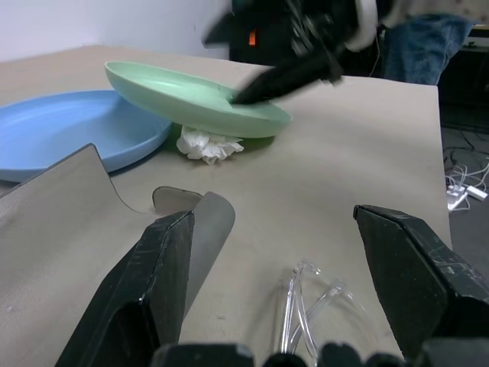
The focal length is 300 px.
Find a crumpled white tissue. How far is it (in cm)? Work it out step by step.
Position in the image: (208, 144)
Edge pixels: (176, 141), (232, 153)
Size in pixels = √((232 - 176)² + (153 - 141)²) = 57 px
True size ≈ 5.2 cm
Depth = focal length × true size / size in pixels = 300 × 5.2 / 57 = 27.4 cm
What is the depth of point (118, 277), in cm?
6.4
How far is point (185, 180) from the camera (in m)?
0.247
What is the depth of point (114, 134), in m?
0.307
